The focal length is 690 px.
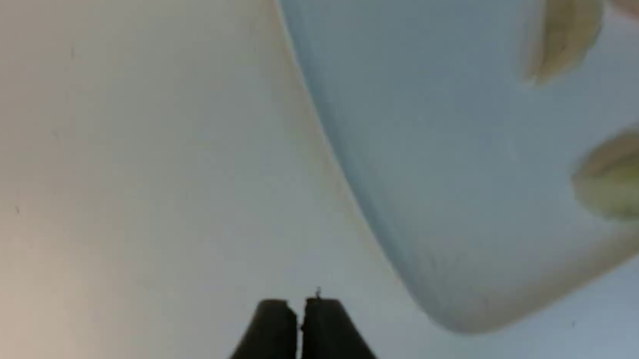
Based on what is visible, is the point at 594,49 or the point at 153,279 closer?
the point at 153,279

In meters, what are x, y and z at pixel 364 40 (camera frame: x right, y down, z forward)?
(0.021, -0.065, 0.326)

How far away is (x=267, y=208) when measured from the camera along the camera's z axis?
0.326m

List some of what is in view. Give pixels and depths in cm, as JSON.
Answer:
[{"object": "greenish dumpling", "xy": [632, 174], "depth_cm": 34.9}, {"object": "plate", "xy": [406, 124], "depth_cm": 33.5}]

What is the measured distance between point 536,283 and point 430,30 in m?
0.139

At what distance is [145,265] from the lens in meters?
0.315

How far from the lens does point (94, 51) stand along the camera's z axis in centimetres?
30.2

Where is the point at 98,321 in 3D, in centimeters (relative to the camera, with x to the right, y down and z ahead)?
(-10.1, 6.5, 31.2)

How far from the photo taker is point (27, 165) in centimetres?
30.0

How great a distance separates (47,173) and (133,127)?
43mm

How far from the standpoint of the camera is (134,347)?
0.317m

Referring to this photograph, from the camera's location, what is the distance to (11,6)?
0.293 meters

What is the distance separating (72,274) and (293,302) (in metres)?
0.104

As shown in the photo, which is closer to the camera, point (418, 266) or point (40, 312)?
point (40, 312)

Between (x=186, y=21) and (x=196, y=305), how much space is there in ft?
0.432

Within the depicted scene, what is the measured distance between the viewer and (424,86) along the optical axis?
0.335m

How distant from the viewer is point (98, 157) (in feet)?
1.006

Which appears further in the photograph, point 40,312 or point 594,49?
point 594,49
